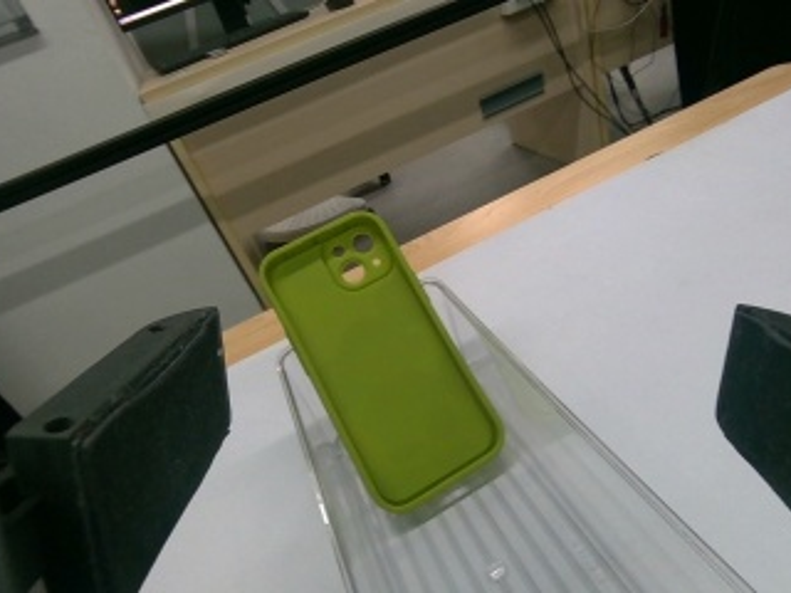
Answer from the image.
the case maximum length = 6.1 inches
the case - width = 2.9 inches
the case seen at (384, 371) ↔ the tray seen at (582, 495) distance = 4.5 inches
